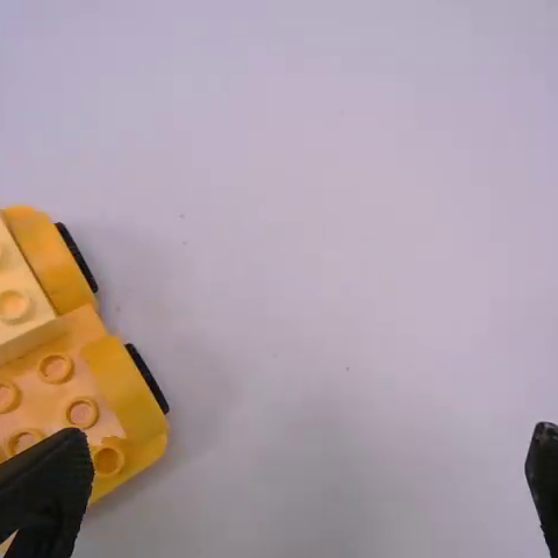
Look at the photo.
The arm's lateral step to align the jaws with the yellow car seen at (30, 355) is 8.1 cm to the left.
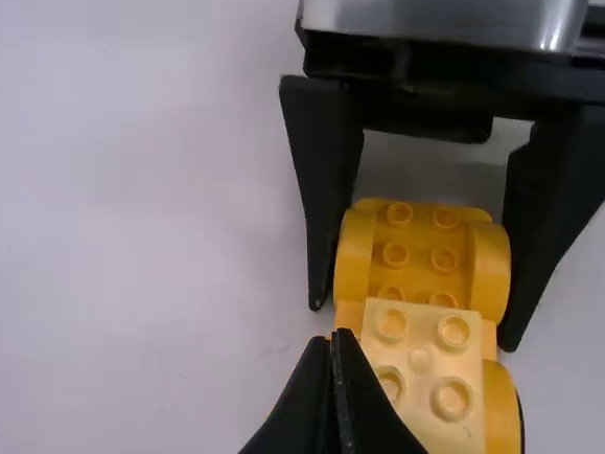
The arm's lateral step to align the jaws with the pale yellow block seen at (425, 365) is 2.4 cm to the right.
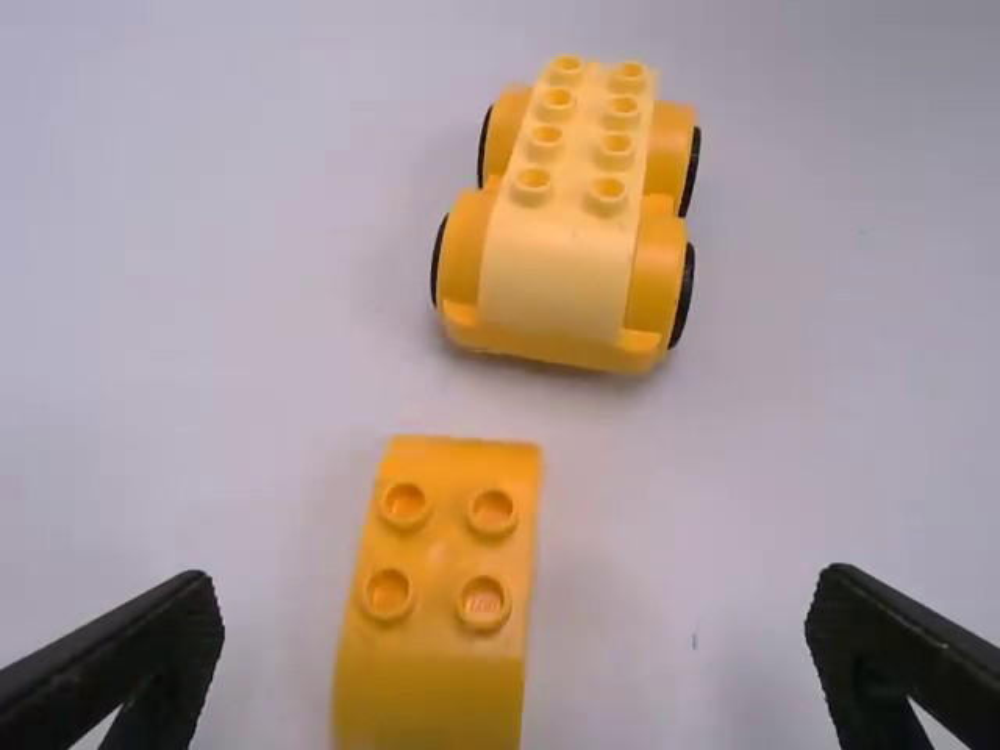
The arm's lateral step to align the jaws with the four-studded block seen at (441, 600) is 1.2 cm to the left.
